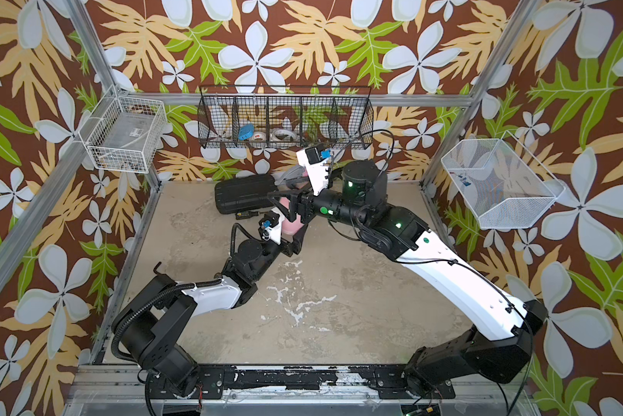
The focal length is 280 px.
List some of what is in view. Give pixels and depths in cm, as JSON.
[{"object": "pink grey spray nozzle", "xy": [294, 177], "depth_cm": 65.0}, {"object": "pink spray bottle", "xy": [288, 227], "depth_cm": 75.1}, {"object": "blue round item in basket", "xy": [245, 132], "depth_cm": 97.0}, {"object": "black base rail", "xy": [211, 383], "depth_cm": 75.2}, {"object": "black plastic case", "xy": [244, 193], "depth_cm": 111.6}, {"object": "black yellow screwdriver", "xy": [240, 215], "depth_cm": 109.3}]
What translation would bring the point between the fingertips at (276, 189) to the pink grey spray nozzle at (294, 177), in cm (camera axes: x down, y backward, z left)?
-3.1, -3.1, -4.1
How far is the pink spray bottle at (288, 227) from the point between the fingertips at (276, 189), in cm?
16.3
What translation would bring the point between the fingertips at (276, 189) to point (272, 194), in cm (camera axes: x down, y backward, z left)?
1.3, 4.2, 0.9
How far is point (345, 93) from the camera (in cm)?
95.6
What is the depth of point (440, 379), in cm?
60.3
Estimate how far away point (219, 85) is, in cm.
93.4
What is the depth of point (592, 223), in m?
0.592
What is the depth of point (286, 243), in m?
0.718
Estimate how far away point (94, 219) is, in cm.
85.7
